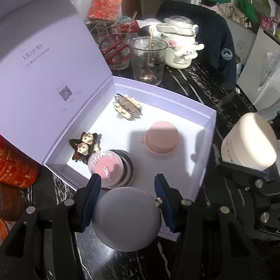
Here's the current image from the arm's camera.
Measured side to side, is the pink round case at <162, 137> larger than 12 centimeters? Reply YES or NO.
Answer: NO
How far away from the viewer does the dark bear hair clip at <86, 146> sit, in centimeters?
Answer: Maybe 21.3 centimeters.
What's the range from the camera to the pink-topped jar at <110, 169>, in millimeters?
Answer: Estimated at 190 millimeters.
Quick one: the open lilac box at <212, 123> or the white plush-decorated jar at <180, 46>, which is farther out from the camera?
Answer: My answer is the white plush-decorated jar.
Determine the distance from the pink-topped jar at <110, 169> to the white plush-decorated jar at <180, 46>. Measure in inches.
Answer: approx 13.5 inches
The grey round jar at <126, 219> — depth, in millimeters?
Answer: 77 millimeters from the camera.
